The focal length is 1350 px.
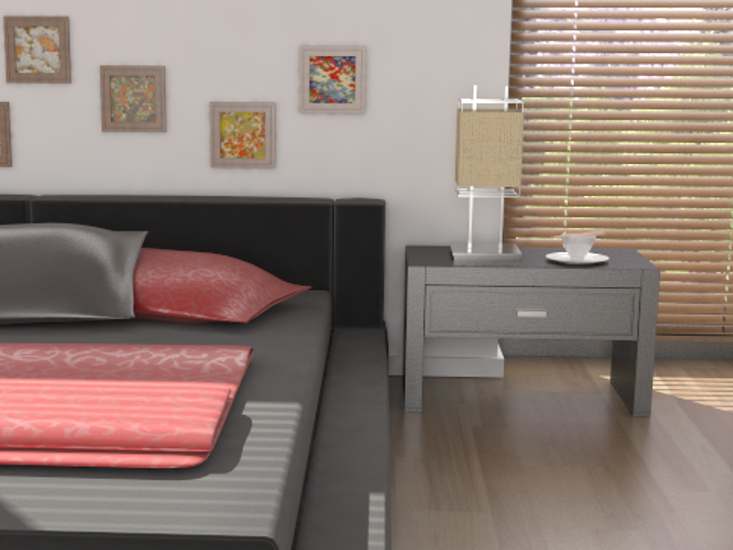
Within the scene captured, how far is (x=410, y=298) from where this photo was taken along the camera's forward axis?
3.81 metres

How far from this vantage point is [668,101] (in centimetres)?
445

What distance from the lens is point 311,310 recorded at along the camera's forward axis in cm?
373

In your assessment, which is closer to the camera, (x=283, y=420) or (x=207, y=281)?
(x=283, y=420)

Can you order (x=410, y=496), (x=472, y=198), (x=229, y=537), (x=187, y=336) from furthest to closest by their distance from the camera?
(x=472, y=198) → (x=187, y=336) → (x=410, y=496) → (x=229, y=537)

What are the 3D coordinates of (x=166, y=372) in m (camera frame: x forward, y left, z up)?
(2.89, 0.43, -0.21)

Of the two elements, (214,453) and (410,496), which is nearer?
(214,453)

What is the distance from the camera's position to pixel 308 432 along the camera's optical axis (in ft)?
9.09

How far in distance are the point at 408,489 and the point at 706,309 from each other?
1.75m

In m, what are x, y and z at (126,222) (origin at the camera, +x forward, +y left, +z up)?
(4.05, 0.72, 0.16)

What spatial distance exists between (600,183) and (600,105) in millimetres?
248

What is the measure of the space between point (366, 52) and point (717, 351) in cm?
157

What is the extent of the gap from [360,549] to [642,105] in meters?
2.53

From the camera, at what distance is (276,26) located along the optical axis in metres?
4.13

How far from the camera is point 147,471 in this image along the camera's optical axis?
7.54 feet

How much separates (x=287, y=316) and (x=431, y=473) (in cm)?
63

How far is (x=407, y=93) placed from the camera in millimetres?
4161

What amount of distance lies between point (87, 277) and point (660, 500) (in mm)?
1542

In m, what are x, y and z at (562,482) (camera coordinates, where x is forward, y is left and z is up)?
(3.26, -0.47, -0.50)

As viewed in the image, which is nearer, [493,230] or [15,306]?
[15,306]

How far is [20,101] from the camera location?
4.18 meters

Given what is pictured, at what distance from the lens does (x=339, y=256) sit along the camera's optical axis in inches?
160

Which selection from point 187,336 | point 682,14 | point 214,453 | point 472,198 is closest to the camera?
point 214,453
